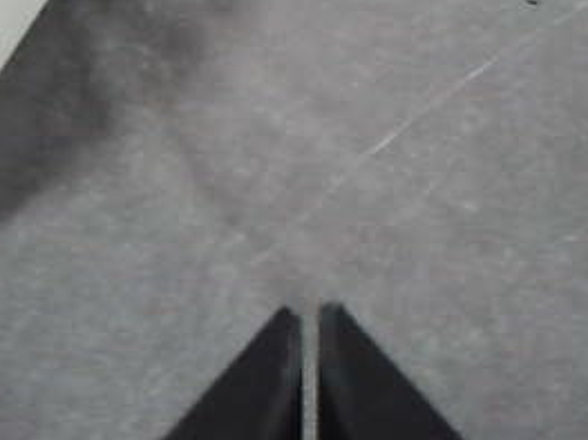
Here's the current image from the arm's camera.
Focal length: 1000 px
Between the surface at (77, 240) and the surface at (517, 146), what's the distance? around 15.6 cm
camera to the surface at (517, 146) distance pls around 35.5 cm
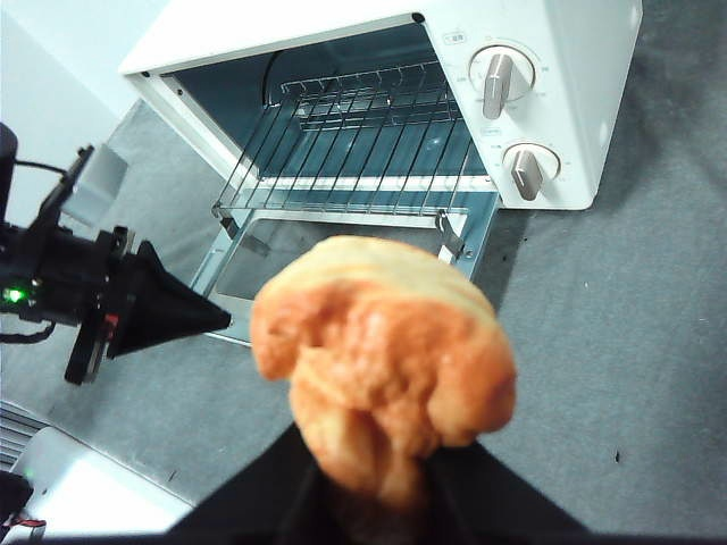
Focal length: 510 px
Between the surface at (517, 21) and the bread at (381, 359), what's the distance? around 23.9 cm
camera to the surface at (236, 67) distance pls around 50.0 cm
